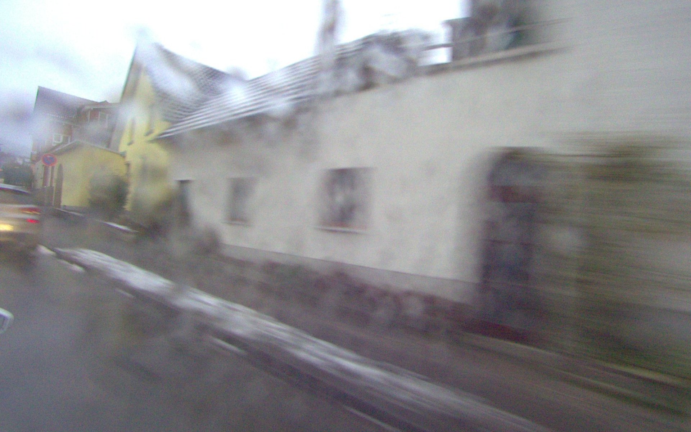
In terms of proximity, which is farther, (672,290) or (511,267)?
(511,267)

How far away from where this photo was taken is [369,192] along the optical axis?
6.16 metres

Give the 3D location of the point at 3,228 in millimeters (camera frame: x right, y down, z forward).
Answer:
(-7503, 57, 7747)

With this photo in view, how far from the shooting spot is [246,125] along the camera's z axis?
8356 mm

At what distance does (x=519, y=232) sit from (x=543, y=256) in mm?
428

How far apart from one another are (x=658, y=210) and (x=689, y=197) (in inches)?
11.9

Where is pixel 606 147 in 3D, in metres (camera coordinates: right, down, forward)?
(2.89, -0.84, 3.95)

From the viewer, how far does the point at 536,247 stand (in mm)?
4733

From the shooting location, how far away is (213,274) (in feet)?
26.0

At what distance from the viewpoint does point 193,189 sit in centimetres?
1031

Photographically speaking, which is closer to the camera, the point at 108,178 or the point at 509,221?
the point at 509,221

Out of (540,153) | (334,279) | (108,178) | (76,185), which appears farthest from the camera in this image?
(76,185)

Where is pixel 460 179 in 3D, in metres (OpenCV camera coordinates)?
(1.65, -0.66, 5.20)

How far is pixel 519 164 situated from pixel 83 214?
19.8 metres

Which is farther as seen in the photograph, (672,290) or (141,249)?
(141,249)

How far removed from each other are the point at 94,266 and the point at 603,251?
8692mm

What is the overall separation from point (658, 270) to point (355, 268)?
404 centimetres

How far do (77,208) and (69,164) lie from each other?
3.94 meters

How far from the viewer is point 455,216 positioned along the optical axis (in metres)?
5.23

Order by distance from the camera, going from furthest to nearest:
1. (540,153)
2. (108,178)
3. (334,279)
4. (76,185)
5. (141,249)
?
1. (76,185)
2. (108,178)
3. (141,249)
4. (334,279)
5. (540,153)

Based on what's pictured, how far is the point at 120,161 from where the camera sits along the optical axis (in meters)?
19.7

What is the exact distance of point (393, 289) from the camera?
5.69 meters

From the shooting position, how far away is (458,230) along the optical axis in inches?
205
